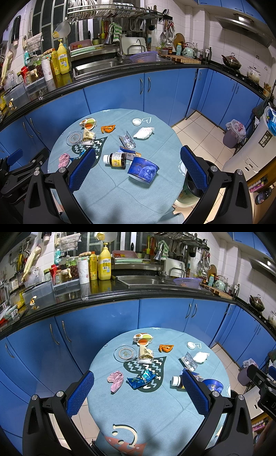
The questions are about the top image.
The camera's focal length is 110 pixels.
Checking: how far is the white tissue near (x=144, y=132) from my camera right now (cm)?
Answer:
40.3 cm.
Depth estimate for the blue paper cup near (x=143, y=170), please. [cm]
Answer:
23.9 cm.
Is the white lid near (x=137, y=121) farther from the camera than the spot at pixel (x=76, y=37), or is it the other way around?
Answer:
The spot at pixel (x=76, y=37).
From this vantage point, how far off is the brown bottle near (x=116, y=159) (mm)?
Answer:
294 mm.
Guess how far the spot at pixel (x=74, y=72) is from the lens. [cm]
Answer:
53.3 cm.
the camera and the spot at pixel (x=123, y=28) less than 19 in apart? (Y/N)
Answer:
N.
